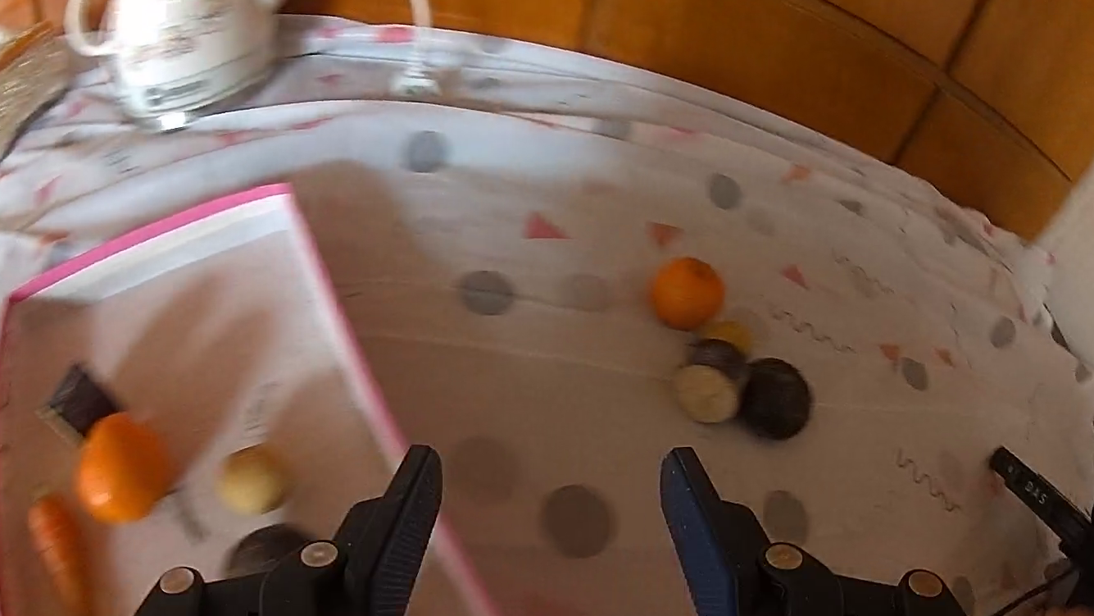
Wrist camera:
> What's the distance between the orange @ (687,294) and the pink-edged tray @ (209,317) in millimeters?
241 millimetres
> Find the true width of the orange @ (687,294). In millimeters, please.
39 millimetres
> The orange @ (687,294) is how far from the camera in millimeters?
251 millimetres
